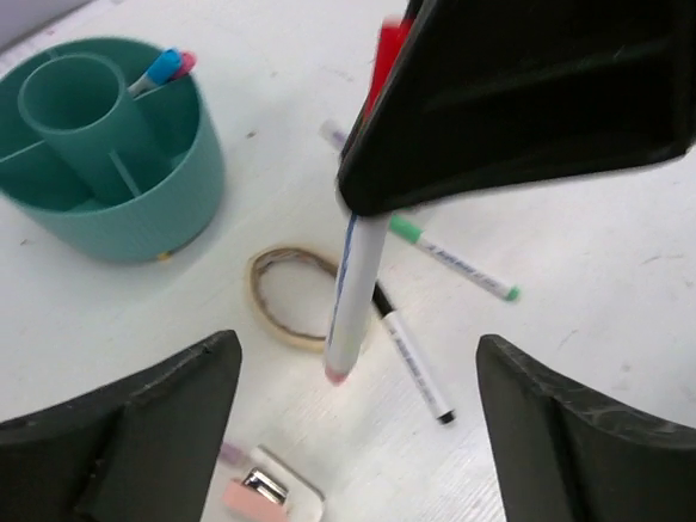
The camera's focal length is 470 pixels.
What's the sideways correction so the jaws line up with the organizer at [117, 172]?
A. left: 174 millimeters
B. right: 174 millimeters
Answer: A
Report the distance the organizer lies ahead of the fingertips along the gripper's heading.
A. 88 millimeters
B. 185 millimeters
Answer: B
